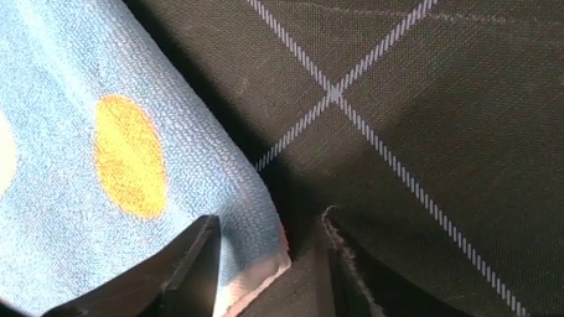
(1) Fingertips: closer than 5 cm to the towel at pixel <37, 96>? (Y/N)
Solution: N
